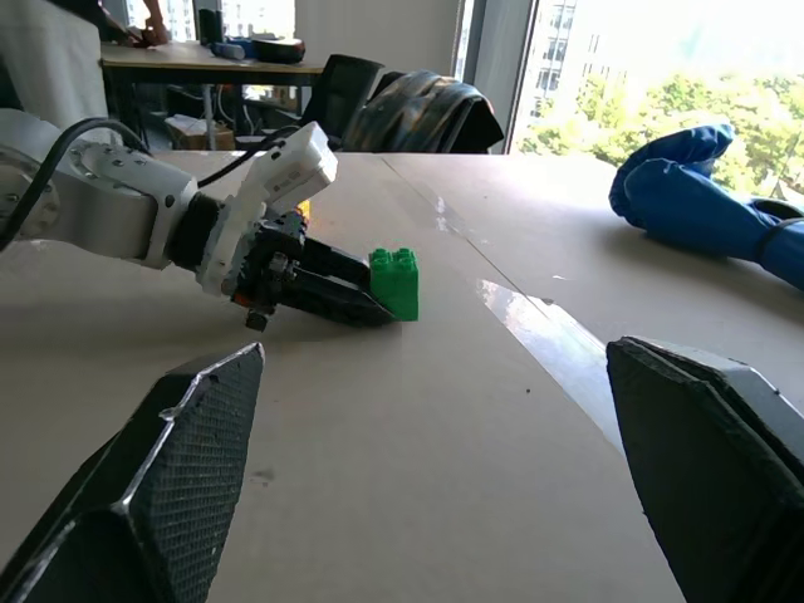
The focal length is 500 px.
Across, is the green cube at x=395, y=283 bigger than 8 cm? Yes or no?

no

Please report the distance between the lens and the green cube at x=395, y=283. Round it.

approx. 34 cm

